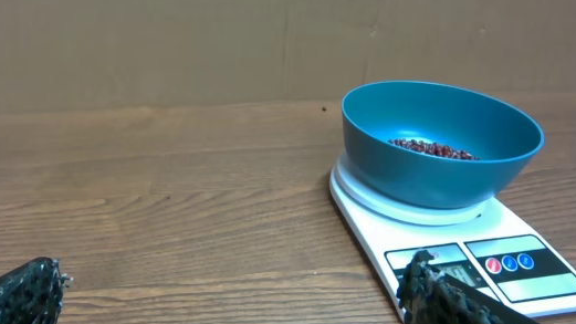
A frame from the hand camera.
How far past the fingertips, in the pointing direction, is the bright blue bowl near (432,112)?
Around 31.5 cm forward.

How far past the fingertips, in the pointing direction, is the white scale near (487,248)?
Around 16.5 cm forward.

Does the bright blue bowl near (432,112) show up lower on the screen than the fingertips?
No.

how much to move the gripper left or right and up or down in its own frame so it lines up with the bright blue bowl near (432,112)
Go 22.3 cm right and 6.7 cm down.

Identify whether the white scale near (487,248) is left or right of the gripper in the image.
Right, as far as I can tell.

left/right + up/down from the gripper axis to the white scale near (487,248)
The gripper should go 21.3 cm right and 13.5 cm down.

